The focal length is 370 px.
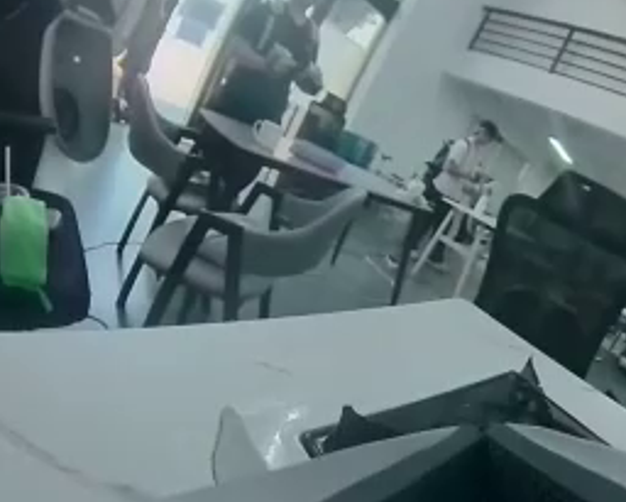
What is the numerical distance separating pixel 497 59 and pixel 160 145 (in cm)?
473.5

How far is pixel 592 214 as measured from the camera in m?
0.873

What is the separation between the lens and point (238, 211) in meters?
1.414

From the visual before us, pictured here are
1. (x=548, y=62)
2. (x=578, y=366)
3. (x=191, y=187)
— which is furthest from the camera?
(x=548, y=62)

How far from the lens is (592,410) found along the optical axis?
0.412m

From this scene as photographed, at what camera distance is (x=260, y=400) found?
301 millimetres

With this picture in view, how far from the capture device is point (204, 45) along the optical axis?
12.325ft

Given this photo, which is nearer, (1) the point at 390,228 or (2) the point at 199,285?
(2) the point at 199,285

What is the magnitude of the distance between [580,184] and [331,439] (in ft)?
3.566

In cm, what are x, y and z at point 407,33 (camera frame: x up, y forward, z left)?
(280.2, 429.4, -100.3)

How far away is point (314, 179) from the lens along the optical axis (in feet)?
4.894

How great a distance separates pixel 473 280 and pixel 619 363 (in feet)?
5.778

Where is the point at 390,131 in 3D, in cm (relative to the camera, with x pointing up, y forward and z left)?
(164.0, 491.8, -96.7)

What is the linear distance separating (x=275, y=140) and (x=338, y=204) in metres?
0.541

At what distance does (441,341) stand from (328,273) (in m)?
2.095

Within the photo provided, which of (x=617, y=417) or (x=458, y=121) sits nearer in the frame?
(x=617, y=417)

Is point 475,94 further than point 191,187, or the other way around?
point 475,94

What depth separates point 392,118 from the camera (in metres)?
4.856

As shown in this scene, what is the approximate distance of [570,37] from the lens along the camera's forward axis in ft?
11.428

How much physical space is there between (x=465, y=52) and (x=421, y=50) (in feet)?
2.565

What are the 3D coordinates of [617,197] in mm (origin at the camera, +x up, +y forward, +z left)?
(166, 838, -882)

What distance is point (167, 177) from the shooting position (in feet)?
4.482

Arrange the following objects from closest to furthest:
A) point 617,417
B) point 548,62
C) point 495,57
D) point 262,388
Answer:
1. point 262,388
2. point 617,417
3. point 548,62
4. point 495,57
